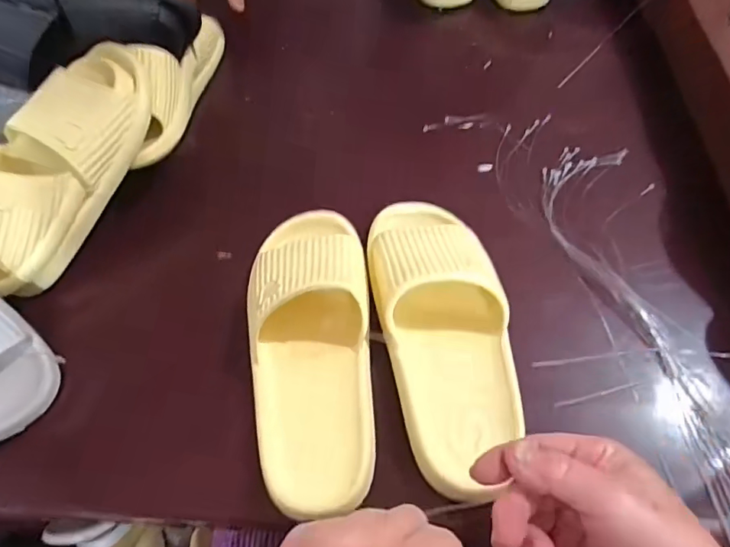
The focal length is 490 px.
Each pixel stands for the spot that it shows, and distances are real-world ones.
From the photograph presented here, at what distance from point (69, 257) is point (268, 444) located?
266 mm

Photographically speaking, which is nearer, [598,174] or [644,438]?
[644,438]

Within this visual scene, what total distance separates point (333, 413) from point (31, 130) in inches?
14.61

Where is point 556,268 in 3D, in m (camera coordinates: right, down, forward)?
(0.181, -0.004, 0.465)

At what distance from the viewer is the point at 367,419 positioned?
1.220ft

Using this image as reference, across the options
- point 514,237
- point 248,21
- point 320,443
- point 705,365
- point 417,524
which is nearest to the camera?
point 417,524

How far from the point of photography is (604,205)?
502 millimetres

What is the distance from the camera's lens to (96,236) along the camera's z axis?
0.486m

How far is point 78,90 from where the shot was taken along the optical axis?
1.467ft

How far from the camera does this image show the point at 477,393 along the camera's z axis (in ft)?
1.237

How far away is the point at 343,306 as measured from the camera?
1.279 ft

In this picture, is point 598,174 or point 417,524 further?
point 598,174

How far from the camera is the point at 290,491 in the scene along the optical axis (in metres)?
0.345

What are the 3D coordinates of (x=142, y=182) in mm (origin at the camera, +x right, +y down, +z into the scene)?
(-240, -98, 530)

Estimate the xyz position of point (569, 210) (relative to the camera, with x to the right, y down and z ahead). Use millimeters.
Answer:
(207, -64, 501)

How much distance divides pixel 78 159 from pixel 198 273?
0.584ft

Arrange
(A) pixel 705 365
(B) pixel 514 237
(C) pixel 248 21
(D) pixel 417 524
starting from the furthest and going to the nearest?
(C) pixel 248 21
(B) pixel 514 237
(A) pixel 705 365
(D) pixel 417 524

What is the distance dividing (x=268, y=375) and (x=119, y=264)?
9.09 inches

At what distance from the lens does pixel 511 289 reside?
466 millimetres

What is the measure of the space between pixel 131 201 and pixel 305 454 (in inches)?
12.92

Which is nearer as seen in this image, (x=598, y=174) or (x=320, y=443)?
(x=320, y=443)

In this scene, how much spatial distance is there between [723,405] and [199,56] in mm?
641

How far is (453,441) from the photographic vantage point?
1.162ft
